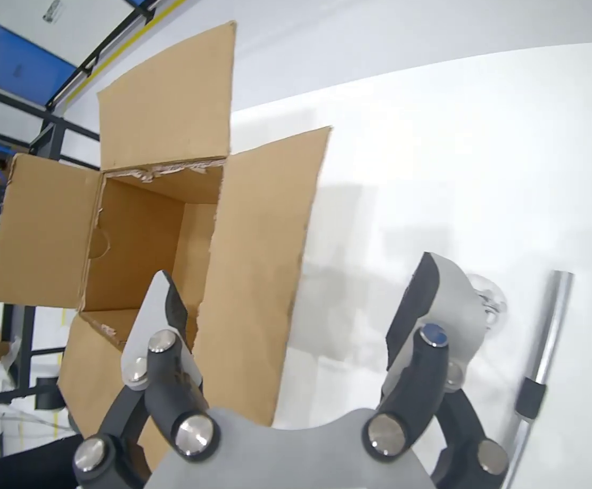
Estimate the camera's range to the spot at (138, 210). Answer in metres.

0.468m.

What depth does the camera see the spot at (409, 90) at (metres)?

0.321m.

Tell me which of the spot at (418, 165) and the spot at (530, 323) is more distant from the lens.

The spot at (418, 165).

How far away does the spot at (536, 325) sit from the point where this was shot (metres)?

0.219m.

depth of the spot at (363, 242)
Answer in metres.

0.325m.

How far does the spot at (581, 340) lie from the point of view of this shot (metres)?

0.199m.

